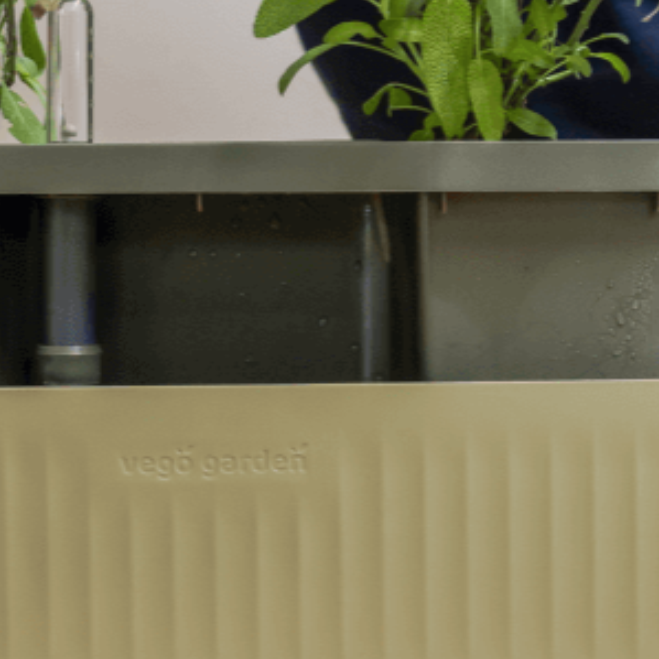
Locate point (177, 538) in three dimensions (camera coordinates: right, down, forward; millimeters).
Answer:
(-64, 87, 471)

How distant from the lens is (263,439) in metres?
0.47

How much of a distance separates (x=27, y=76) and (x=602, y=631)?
15.4 inches

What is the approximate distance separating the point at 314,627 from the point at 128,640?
3.1 inches

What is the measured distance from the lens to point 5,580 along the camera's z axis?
0.47m

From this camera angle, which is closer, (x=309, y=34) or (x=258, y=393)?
(x=258, y=393)

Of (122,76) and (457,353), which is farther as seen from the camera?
(122,76)

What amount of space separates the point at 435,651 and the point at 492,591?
3 centimetres

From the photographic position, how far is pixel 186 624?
47cm

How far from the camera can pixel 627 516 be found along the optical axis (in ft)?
1.58

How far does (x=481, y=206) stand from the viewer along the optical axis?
47 cm

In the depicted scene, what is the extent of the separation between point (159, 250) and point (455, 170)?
137 mm

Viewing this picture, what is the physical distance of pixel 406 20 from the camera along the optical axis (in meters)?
0.53

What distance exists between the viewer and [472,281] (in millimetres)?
477

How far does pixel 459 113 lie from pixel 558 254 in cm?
8

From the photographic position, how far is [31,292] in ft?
1.63

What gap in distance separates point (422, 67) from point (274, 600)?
25cm

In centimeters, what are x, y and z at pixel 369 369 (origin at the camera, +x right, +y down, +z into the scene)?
(2, 2, 50)

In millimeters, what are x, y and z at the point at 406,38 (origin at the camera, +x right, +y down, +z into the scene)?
(38, -143, 536)

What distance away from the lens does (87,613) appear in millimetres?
471

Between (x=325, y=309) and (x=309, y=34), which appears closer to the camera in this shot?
(x=325, y=309)
